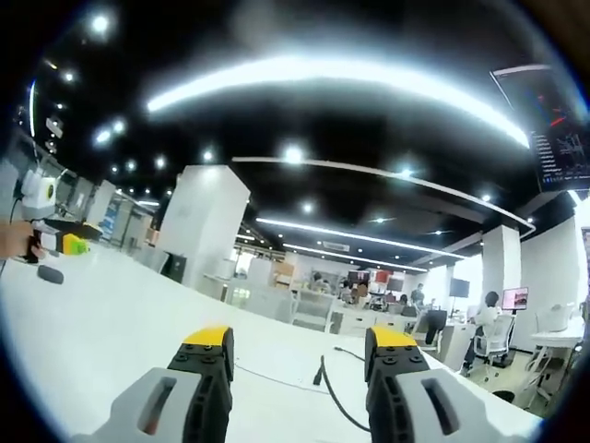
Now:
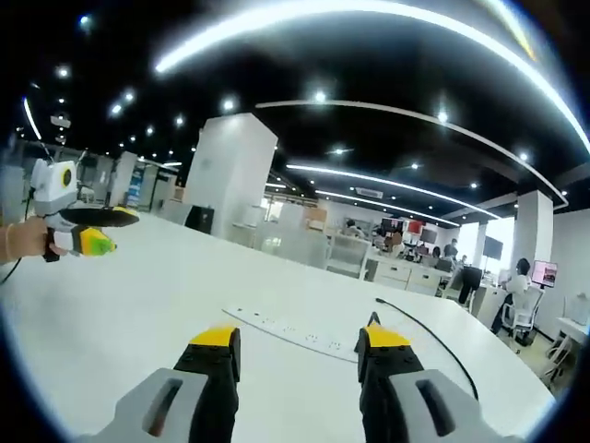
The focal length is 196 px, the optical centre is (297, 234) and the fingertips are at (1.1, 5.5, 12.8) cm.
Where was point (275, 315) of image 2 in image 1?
[246, 357]
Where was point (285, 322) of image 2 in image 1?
[258, 364]
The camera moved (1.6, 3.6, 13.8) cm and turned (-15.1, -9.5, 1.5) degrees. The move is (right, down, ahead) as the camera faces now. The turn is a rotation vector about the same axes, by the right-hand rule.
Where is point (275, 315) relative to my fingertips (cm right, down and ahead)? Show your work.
Same point in image 1: (246, 357)
Lens distortion: too large to triangulate
Depth by eye ≈ 36.4 cm
Right of the camera ≈ -4.4 cm
Down from the camera ≈ 16.0 cm
Offset = (right, down, depth) - fingertips = (-4.4, 16.0, 36.4) - (1.1, 5.5, 12.8) = (-5.5, 10.5, 23.6) cm
Between the fingers? no
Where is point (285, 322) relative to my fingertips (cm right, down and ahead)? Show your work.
Same point in image 1: (258, 364)
Lens distortion: too large to triangulate
Depth by eye ≈ 34.4 cm
Right of the camera ≈ -2.3 cm
Down from the camera ≈ 16.7 cm
Offset = (right, down, depth) - fingertips = (-2.3, 16.7, 34.4) - (1.1, 5.5, 12.8) = (-3.4, 11.2, 21.6) cm
Between the fingers? no
